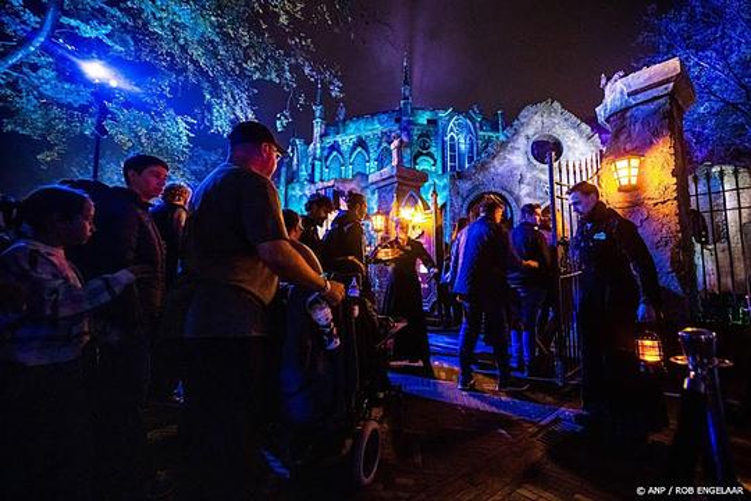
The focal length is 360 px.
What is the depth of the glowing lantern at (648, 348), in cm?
300.1
